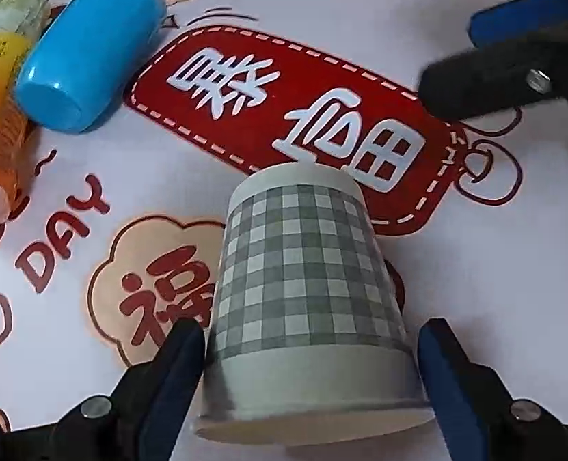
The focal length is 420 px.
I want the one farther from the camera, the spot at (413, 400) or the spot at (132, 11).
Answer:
the spot at (132, 11)
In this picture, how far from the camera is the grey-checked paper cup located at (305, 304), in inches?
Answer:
4.2in
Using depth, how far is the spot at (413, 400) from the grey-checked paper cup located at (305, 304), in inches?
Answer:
1.5in
